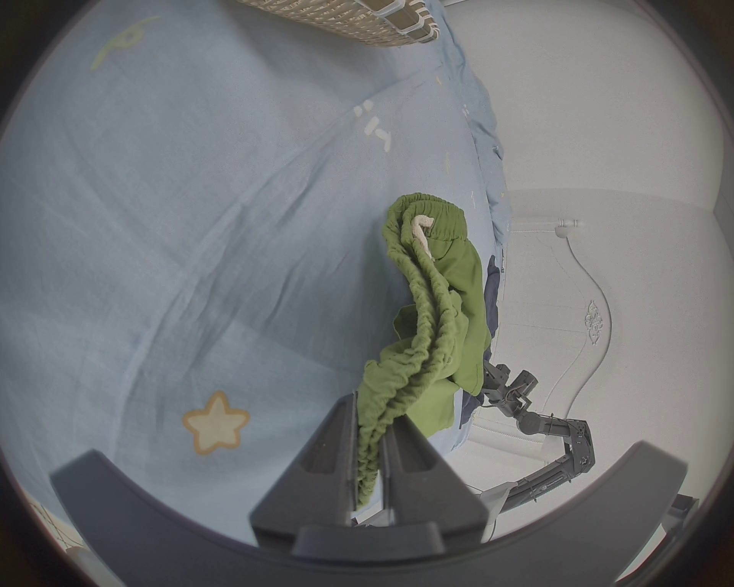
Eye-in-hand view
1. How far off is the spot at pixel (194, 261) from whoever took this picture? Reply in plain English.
Roughly 7.0 cm from the viewpoint.
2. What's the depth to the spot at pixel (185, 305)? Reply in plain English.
6.8 cm or so.
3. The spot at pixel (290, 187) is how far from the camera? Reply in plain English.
10.1 cm from the camera.
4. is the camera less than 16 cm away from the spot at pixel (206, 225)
Yes.
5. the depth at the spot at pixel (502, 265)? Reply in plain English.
Somewhere near 102.7 cm.
